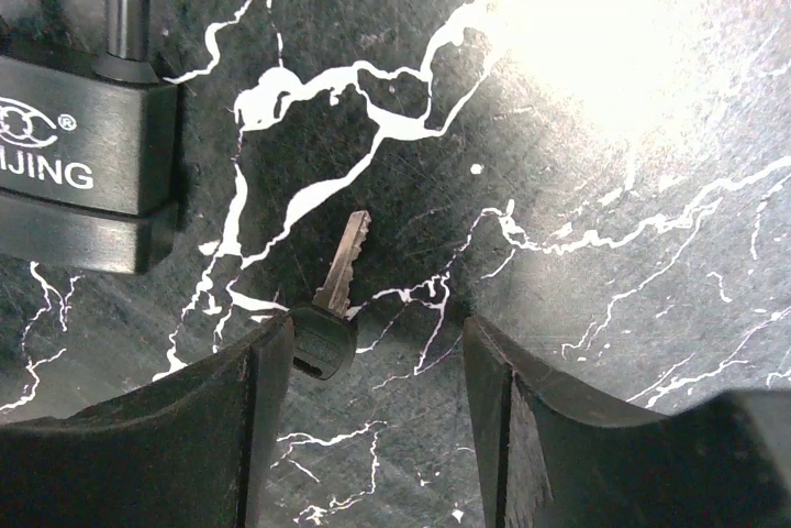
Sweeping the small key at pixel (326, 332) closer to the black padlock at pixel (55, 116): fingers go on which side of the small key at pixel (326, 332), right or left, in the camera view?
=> Right.
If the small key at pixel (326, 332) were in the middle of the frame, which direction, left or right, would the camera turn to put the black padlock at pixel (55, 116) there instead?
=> Left.
